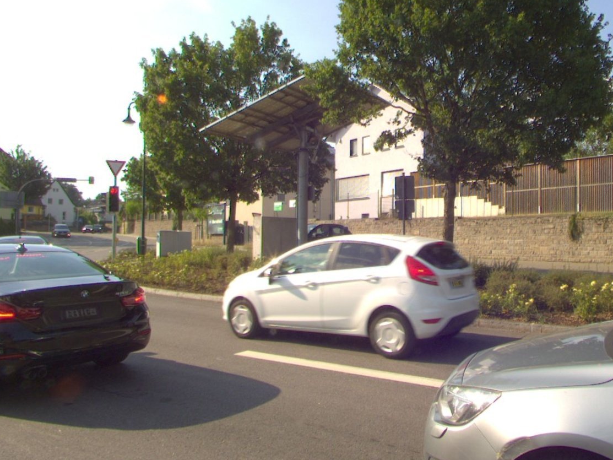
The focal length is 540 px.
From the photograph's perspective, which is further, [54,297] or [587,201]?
[587,201]

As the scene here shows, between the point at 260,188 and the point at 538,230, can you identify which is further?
the point at 538,230

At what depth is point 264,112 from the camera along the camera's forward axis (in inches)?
572

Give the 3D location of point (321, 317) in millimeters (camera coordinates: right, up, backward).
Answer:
(211, -1088, -7062)

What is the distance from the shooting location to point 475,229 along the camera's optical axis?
26.6m

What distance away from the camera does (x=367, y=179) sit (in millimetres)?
41395

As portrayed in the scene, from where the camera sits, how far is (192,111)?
17.8m

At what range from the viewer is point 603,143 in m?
24.0

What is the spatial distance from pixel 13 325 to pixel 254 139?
36.8ft

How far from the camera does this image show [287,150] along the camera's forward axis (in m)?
17.7

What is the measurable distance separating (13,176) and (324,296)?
58789 mm

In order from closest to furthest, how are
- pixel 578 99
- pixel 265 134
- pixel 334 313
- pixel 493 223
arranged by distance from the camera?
pixel 334 313, pixel 578 99, pixel 265 134, pixel 493 223

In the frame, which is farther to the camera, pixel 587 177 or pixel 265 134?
pixel 587 177

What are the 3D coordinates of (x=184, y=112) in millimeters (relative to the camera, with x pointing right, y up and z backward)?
(-3673, 3499, -17333)

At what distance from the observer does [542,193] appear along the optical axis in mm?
25754

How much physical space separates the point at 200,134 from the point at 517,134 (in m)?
10.9

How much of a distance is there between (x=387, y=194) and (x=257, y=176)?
2117 centimetres

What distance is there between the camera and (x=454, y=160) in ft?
33.6

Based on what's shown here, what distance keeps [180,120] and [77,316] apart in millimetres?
12505

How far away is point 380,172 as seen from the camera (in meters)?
39.9

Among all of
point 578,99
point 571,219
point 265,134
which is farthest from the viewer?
point 571,219

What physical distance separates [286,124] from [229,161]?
5.54m

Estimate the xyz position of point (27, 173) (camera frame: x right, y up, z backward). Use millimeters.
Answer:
(-27307, 5438, -57991)
